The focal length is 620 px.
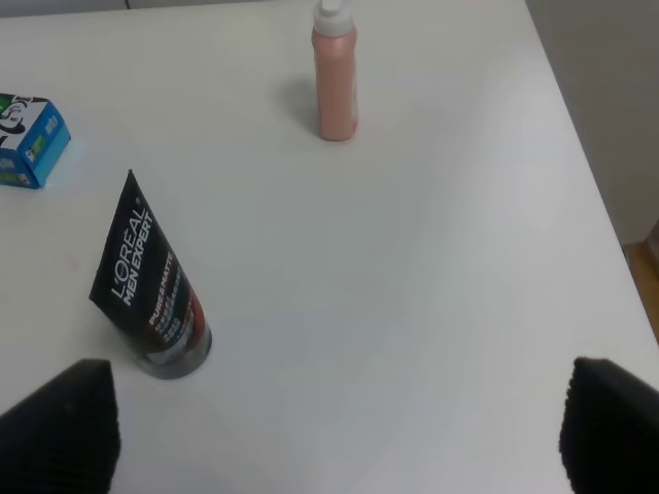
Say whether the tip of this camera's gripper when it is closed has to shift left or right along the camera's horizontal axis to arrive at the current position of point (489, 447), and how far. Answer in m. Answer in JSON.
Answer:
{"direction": "right", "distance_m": 0.086}

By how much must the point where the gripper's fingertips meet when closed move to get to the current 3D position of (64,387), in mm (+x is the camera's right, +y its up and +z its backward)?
(-47, 8, 18)

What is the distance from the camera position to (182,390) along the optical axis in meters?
0.377

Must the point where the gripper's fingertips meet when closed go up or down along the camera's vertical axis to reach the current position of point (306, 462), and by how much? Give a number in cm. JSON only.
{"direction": "down", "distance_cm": 8.7}

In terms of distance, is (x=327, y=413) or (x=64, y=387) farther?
(x=327, y=413)

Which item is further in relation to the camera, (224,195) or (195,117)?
(195,117)

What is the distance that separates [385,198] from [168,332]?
0.643ft

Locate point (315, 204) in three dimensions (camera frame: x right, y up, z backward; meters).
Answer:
(-0.008, 0.035, -0.460)

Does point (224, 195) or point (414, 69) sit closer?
point (224, 195)

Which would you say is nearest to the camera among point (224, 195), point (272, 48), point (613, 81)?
point (224, 195)

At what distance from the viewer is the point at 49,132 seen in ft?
1.585

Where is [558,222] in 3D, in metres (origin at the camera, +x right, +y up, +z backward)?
(0.163, 0.020, -0.440)

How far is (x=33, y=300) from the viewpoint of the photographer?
1.379 ft

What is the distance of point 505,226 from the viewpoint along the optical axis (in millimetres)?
439

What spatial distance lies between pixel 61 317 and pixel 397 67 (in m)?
0.343

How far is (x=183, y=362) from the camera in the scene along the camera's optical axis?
37.2 centimetres

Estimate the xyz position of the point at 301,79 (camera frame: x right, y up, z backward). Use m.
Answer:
(-0.023, 0.150, -0.545)

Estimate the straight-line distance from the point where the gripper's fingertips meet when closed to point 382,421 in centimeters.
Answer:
25.0

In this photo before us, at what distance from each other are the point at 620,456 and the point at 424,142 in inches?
16.15

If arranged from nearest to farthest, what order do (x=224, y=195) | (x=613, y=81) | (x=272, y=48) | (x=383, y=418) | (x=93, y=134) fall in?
1. (x=383, y=418)
2. (x=224, y=195)
3. (x=93, y=134)
4. (x=272, y=48)
5. (x=613, y=81)

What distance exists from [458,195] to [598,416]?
36.1cm

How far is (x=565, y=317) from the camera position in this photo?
394mm

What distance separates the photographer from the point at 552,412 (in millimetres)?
358

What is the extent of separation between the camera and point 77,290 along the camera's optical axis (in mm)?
423

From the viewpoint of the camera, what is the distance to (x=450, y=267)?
0.421m

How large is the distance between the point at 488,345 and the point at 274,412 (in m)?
0.137

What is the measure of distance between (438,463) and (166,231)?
24.6cm
